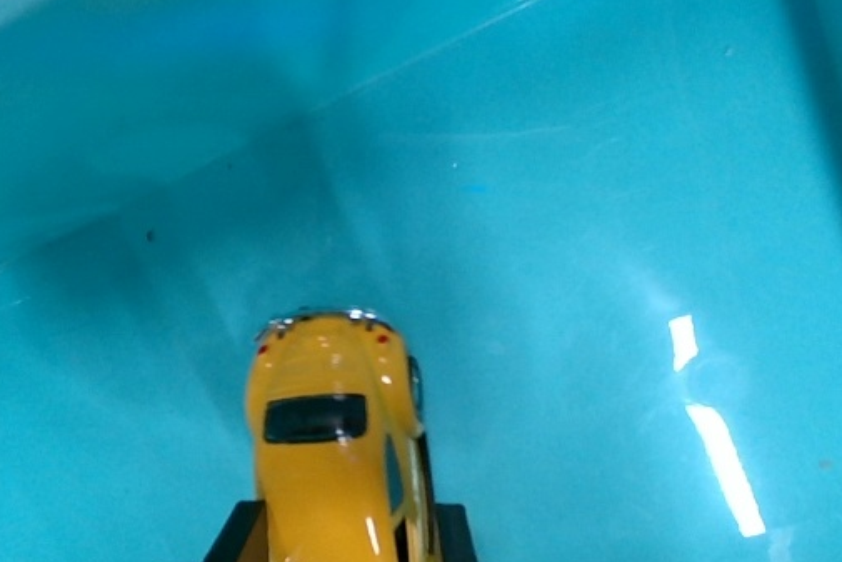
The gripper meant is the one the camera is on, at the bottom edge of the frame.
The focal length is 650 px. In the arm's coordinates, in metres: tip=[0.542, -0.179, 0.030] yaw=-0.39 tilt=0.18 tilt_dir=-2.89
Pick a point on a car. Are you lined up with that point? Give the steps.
Car: pixel (339, 487)
Spot straight below the gripper: (353, 541)
Error right in the image ≈ 0.000 m
Error up in the image ≈ 0.022 m
Image right, in the arm's axes = (cos(yaw), sin(yaw)) = (cos(-0.39), sin(-0.39)) = (0.925, -0.380)
Image up, in the arm's axes = (-sin(yaw), cos(yaw)) = (0.380, 0.925)
Move = error right × image right + error up × image up = 0.000 × (0.925, -0.380) + 0.022 × (0.380, 0.925) = (0.008, 0.020) m
New position = tip + move = (0.542, -0.179) + (0.008, 0.020) = (0.550, -0.159) m
Length of the move = √(0.008² + 0.020²) = 0.022 m
Lined up (within 0.02 m)? 0.022 ≥ 0.02, so no
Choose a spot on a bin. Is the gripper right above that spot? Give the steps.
Bin: pixel (659, 154)
Spot straight below the gripper: (353, 541)
Error right in the image ≈ 0.076 m
Error up in the image ≈ 0.095 m
Image right, in the arm's axes = (cos(yaw), sin(yaw)) = (cos(-0.39), sin(-0.39)) = (0.925, -0.380)
Image up, in the arm's axes = (-sin(yaw), cos(yaw)) = (0.380, 0.925)
Move = error right × image right + error up × image up = 0.076 × (0.925, -0.380) + 0.095 × (0.380, 0.925) = (0.106, 0.059) m
New position = tip + move = (0.542, -0.179) + (0.106, 0.059) = (0.648, -0.120) m
Length of the move = √(0.106² + 0.059²) = 0.121 m
Lined up (within 0.02 m)? 0.121 ≥ 0.02, so no
